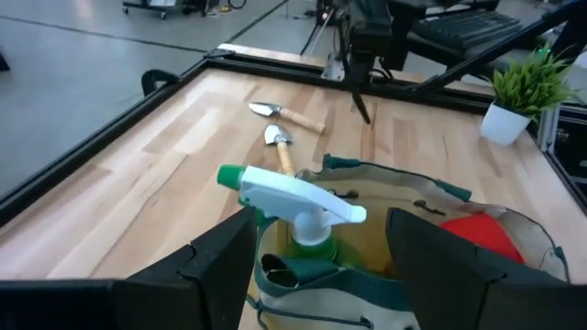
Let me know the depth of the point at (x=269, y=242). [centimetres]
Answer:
~19.8 cm
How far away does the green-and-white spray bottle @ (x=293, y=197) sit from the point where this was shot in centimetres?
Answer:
~18.0 cm
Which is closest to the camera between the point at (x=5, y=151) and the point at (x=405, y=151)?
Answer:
the point at (x=405, y=151)
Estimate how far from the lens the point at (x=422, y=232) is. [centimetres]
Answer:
~8.4 cm
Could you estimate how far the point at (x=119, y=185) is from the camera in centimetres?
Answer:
~40.2 cm
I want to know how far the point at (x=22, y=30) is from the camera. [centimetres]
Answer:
~306.3 cm
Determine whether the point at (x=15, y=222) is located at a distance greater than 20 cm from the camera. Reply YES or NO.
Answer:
YES
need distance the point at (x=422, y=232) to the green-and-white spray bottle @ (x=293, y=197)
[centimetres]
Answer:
~10.3 cm
